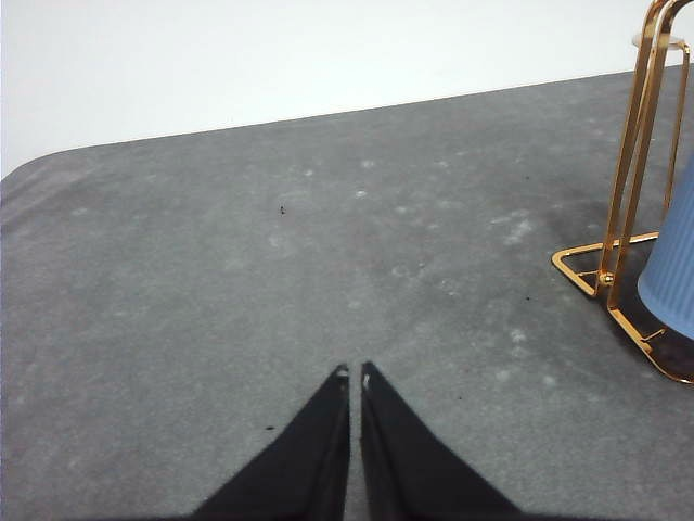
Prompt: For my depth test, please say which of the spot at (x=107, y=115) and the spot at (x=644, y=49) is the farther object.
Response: the spot at (x=107, y=115)

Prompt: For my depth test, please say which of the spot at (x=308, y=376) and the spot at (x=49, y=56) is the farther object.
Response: the spot at (x=49, y=56)

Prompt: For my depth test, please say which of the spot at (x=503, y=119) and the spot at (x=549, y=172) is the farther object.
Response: the spot at (x=503, y=119)

